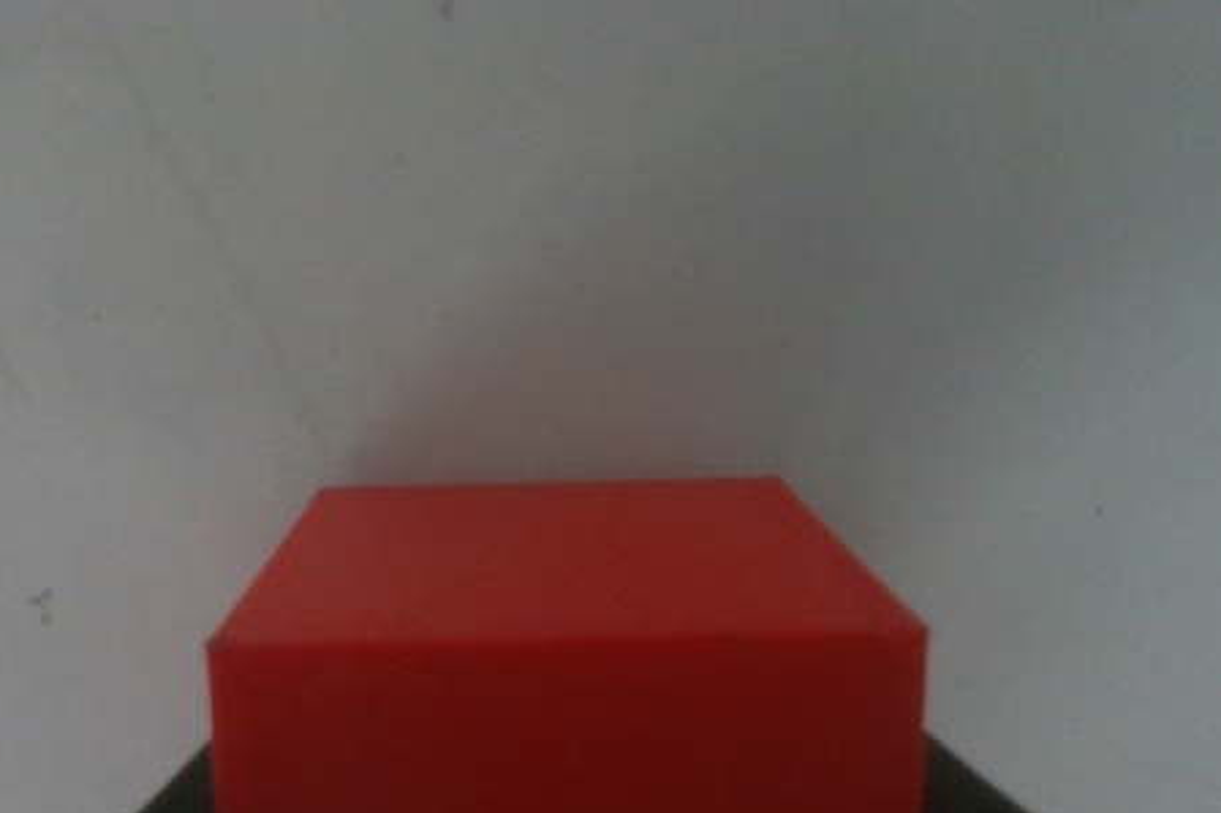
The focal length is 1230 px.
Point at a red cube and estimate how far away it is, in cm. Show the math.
Position in the image: (569, 683)
Opposite edges: (216, 728), (920, 728)
Apparent span = 920 - 216 = 704 px
Physical span: about 5.3 cm
Depth = focal length * physical span / apparent span = 1230 * 5.3 / 704 = 9.3 cm
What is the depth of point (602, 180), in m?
0.134
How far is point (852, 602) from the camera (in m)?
0.101
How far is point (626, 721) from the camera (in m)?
0.090
